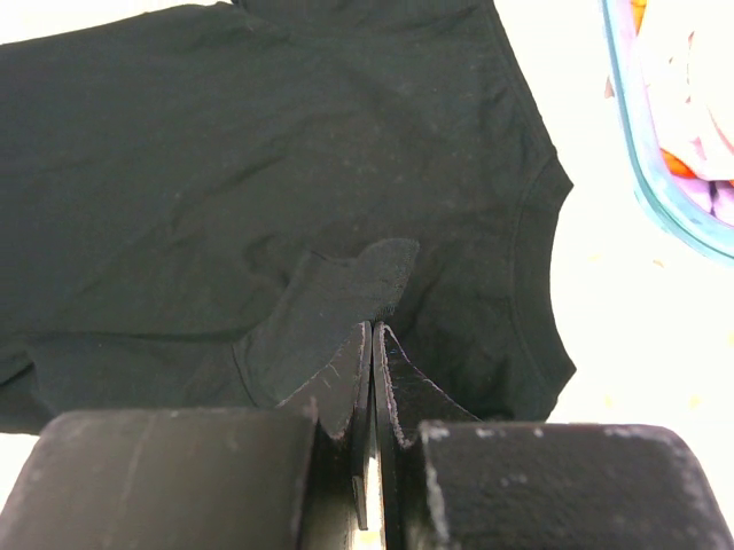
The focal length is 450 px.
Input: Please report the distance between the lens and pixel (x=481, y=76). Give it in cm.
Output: It's 35.1 cm away.
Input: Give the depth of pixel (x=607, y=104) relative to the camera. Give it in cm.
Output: Looks like 33.4 cm.
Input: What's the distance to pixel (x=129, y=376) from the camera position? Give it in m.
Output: Maybe 0.366 m.
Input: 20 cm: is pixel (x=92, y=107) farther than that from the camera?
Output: yes
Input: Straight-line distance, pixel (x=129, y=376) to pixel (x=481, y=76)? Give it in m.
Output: Roughly 0.371 m in a straight line.
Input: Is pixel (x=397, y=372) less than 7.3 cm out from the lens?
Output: no
